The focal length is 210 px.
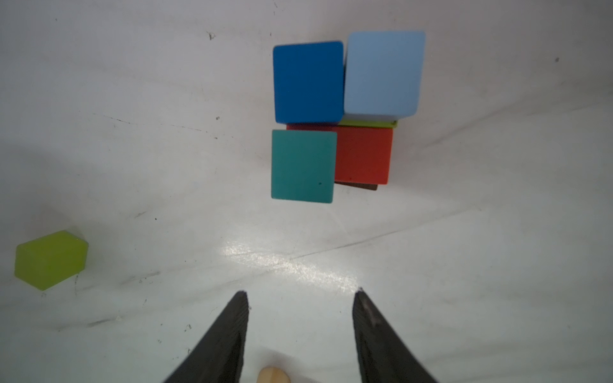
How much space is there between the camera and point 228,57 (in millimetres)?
153

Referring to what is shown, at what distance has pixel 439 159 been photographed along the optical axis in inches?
5.65

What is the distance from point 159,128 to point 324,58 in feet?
0.480

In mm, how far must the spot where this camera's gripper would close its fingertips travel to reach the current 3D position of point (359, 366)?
33

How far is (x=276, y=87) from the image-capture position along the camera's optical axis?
9.3cm

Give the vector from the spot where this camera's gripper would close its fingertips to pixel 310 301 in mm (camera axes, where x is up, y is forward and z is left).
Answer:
(-41, 81, -10)

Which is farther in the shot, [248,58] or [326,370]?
[326,370]

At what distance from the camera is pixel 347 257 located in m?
0.165

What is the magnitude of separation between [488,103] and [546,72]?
3.3cm

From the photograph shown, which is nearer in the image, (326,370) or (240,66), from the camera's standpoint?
(240,66)

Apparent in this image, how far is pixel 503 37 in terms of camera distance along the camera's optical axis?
0.418 feet

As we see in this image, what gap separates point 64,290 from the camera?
21.5 cm

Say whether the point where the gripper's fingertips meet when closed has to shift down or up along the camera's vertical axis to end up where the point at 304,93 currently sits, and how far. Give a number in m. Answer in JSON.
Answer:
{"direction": "up", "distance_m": 0.085}

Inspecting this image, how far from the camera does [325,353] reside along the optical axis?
182 millimetres

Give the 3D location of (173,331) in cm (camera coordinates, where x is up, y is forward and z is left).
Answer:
(-13.3, 20.3, 11.9)

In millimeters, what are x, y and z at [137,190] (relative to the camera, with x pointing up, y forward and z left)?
(-7, 183, 138)

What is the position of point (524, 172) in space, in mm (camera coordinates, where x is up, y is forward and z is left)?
(5, 138, -145)

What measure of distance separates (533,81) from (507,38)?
0.029 metres

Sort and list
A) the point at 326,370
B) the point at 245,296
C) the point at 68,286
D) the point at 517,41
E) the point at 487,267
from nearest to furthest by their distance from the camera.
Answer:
the point at 245,296, the point at 517,41, the point at 487,267, the point at 326,370, the point at 68,286

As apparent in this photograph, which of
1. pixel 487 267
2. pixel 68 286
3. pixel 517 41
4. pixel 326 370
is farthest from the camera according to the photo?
pixel 68 286

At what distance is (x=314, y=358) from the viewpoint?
0.605ft

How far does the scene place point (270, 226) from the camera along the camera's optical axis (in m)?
0.170

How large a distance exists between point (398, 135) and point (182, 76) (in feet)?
0.528

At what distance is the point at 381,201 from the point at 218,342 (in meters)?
0.126

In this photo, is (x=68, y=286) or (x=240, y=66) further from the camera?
(x=68, y=286)

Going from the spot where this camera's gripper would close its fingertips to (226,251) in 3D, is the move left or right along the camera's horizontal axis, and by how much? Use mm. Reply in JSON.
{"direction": "left", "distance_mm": 60}

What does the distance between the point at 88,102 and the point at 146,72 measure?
0.059 metres
